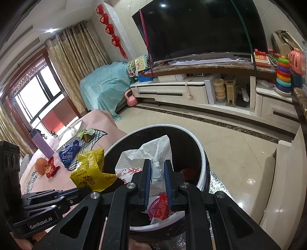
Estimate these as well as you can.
Is it pixel 175,114 or the yellow wrapper near 90,169 that's farther from the camera? -> Pixel 175,114.
Is it pixel 134,188 or pixel 90,187 that's farther from the camera? -> Pixel 90,187.
Is it pixel 211,202 or the white bag near 153,150 that's farther from the camera? -> The white bag near 153,150.
Is it pixel 122,194 or pixel 129,41 that's farther from the camera? -> Pixel 129,41.
The white bag near 153,150 is how far from pixel 211,202? -> About 97 millimetres.
